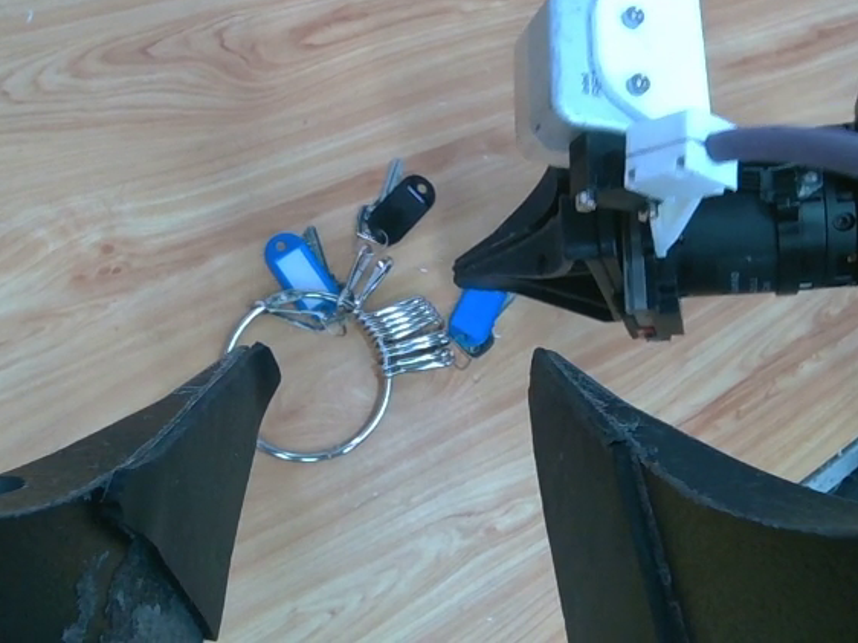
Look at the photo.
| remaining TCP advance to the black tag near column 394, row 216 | 0.173 m. |
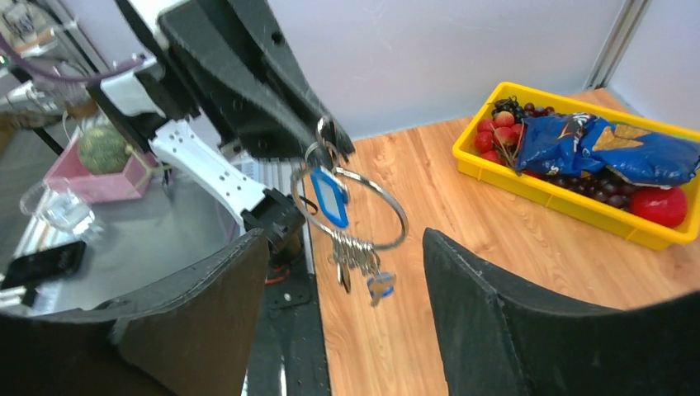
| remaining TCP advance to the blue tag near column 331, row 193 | 0.047 m. |
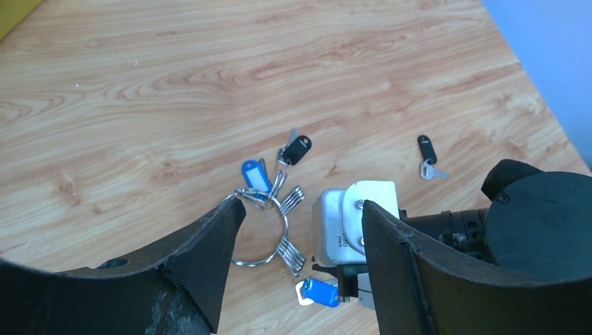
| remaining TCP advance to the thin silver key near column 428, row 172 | 0.192 m. |
